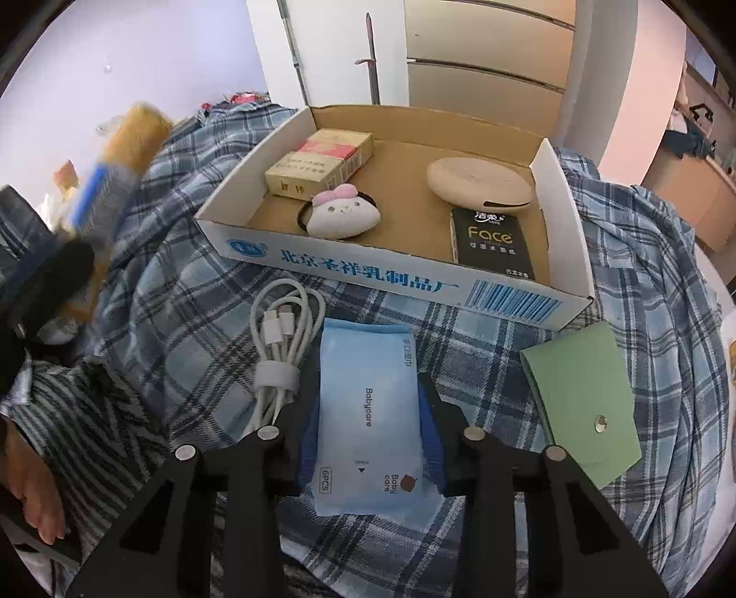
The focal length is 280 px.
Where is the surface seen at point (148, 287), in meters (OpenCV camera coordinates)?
(-0.157, -0.014, 0.159)

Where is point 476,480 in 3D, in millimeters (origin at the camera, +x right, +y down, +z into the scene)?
(28, 44, 59)

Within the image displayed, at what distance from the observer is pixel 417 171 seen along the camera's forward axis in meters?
0.220

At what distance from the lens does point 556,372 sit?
0.405 ft

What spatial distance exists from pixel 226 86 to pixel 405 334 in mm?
3368

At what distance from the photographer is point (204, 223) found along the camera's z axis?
0.154 m

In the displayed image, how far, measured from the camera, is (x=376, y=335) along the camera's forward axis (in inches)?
4.78

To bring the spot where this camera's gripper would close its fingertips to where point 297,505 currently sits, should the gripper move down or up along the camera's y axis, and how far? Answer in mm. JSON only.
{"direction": "down", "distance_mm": 58}

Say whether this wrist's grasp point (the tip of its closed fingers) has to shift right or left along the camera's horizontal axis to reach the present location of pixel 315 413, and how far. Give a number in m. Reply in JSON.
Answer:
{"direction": "left", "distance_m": 0.020}

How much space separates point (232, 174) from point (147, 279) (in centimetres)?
10.1

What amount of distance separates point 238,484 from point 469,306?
13.7cm

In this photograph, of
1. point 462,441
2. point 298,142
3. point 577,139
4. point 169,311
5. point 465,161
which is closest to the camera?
point 462,441

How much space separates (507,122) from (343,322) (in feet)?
3.219

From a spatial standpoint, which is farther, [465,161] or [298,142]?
[298,142]

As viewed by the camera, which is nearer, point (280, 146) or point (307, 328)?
point (307, 328)

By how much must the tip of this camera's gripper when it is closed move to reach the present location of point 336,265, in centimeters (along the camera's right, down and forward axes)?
(-1.8, -5.9, 2.3)

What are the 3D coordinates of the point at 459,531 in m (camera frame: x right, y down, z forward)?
(0.043, 0.104, 0.095)

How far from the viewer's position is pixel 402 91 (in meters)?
1.120

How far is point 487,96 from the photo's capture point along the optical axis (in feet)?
2.157

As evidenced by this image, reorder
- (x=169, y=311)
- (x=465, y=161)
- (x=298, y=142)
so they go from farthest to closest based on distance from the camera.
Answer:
(x=298, y=142) → (x=465, y=161) → (x=169, y=311)

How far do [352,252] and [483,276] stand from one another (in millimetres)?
64

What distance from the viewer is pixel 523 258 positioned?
14.5 centimetres

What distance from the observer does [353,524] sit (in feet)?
0.336

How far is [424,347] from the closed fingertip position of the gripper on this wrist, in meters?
0.038

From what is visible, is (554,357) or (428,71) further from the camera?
(428,71)

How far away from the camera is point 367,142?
0.221m

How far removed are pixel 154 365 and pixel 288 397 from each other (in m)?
0.098
